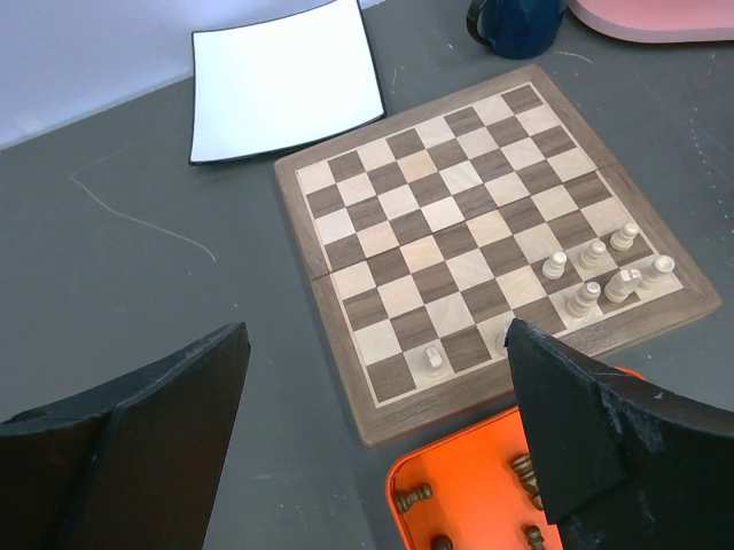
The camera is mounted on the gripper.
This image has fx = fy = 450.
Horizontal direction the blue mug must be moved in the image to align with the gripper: left.
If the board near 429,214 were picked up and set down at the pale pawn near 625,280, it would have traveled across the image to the right.
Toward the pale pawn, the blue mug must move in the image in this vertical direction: down.
